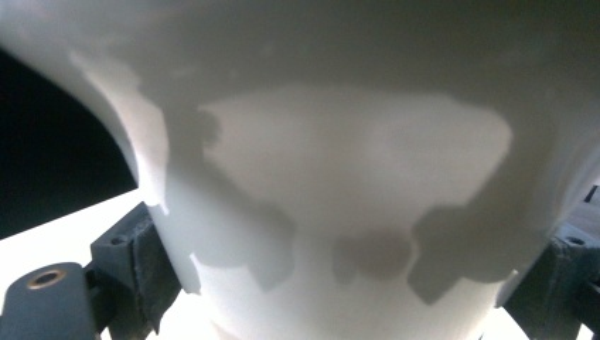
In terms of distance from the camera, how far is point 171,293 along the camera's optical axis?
0.258 feet

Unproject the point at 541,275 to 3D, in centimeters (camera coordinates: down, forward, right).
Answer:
(2.3, 6.7, 5.3)

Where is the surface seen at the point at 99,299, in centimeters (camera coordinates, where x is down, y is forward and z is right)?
(2.7, 6.3, -4.1)

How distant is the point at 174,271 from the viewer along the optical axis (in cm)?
8.0

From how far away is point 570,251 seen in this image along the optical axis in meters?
0.062

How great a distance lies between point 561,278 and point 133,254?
0.091 metres

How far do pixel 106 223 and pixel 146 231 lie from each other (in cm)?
39.2

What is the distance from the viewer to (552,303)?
66 mm

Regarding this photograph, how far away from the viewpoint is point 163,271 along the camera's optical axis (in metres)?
0.076

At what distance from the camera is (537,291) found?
0.224 ft

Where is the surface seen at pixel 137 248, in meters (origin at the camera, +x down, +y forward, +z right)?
(0.017, 0.066, -0.035)

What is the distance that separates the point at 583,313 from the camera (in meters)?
0.064

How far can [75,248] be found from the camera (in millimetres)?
353

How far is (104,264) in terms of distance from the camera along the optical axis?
0.065 metres
